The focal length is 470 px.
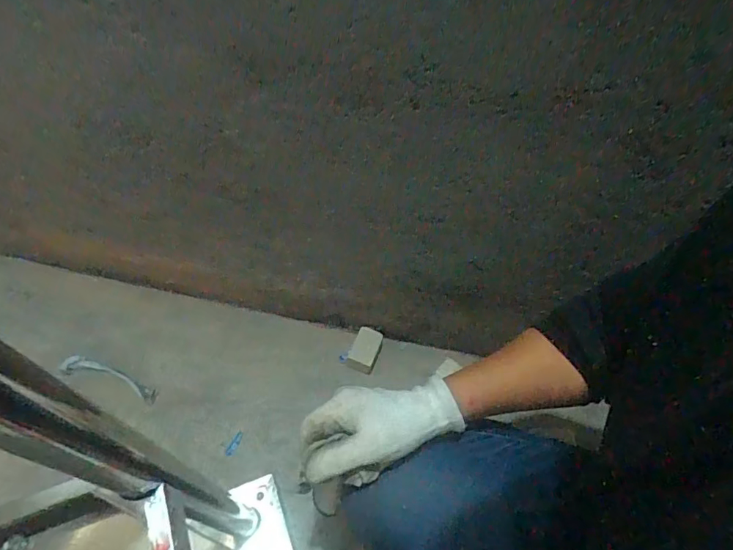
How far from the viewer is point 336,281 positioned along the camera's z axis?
719 millimetres

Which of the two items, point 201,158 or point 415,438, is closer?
point 415,438

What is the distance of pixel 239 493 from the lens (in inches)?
25.37

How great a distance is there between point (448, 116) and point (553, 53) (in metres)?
0.098

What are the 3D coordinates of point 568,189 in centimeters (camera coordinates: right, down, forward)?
(21.4, -9.0, 50.0)

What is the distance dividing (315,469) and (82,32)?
1.512ft

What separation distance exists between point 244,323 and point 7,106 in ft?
1.517

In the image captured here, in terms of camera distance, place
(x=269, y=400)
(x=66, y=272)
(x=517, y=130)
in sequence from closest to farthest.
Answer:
(x=517, y=130), (x=269, y=400), (x=66, y=272)

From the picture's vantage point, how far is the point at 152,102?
0.494 m

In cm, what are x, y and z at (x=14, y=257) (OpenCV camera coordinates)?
(-68.7, -3.4, 92.3)

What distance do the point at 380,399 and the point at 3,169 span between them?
687 mm

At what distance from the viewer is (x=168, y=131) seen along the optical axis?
528 mm

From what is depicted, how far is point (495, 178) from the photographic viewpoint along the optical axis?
1.635 feet

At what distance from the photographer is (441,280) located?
0.668 metres

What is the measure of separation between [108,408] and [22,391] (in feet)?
2.060

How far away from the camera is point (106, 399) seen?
756mm

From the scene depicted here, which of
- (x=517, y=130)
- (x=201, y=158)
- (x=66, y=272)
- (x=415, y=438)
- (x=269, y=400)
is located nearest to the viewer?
(x=415, y=438)

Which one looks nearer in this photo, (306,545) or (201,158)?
(201,158)

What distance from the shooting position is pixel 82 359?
30.63 inches

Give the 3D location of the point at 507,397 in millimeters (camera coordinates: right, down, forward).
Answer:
(123, 107, 412)

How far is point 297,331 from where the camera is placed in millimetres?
852

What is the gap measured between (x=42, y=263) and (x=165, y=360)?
34.2 cm
